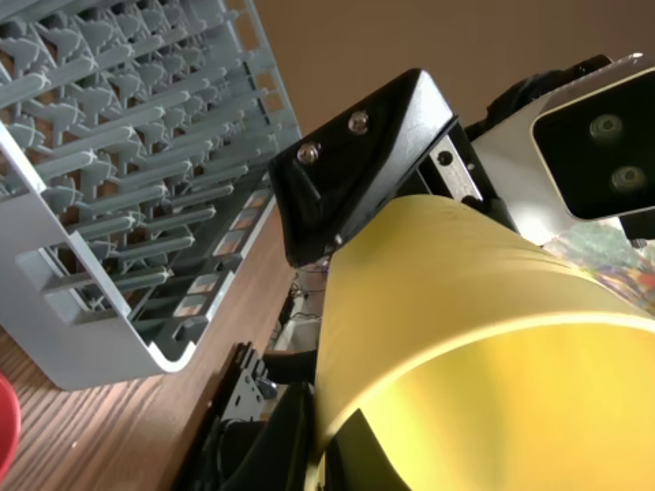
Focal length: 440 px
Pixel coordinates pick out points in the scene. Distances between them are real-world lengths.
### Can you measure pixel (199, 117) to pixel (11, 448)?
42.1 cm.

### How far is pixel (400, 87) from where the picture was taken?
13.6 cm.

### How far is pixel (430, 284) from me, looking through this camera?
8.6 cm.

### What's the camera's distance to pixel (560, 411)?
11.6 cm.

